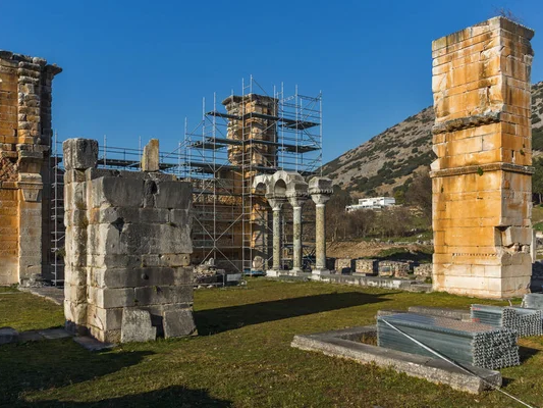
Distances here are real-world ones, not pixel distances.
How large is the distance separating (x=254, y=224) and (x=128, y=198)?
58.7ft

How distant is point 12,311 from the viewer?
1204cm

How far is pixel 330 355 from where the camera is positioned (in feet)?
23.5

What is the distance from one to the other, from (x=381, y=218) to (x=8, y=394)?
46616mm

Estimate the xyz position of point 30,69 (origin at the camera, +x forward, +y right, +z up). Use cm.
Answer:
(1807, -820, 455)

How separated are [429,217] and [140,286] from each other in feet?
142

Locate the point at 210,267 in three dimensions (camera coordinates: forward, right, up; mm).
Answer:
(21345, -2459, -2562)

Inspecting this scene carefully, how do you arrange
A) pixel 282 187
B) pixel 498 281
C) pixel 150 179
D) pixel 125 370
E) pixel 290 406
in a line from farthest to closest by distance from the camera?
pixel 282 187 > pixel 498 281 > pixel 150 179 > pixel 125 370 > pixel 290 406

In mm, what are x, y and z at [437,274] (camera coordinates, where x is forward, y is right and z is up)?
(14821, 4651, -1984)

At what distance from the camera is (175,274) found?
907 centimetres

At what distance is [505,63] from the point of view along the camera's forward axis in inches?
534

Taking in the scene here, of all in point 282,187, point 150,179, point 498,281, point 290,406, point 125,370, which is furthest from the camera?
point 282,187

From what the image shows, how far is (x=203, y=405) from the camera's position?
17.2 ft

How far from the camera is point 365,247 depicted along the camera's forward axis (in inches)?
1575

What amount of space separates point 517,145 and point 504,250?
9.07 feet

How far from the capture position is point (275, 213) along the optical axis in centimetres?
2350

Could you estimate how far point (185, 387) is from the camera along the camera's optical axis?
5.87 meters

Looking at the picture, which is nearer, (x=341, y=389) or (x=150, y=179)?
(x=341, y=389)

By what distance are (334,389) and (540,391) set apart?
85.8 inches

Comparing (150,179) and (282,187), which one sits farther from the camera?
(282,187)

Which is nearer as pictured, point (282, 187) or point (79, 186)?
point (79, 186)

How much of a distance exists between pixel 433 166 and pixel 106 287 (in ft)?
33.2

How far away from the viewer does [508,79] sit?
1364 centimetres
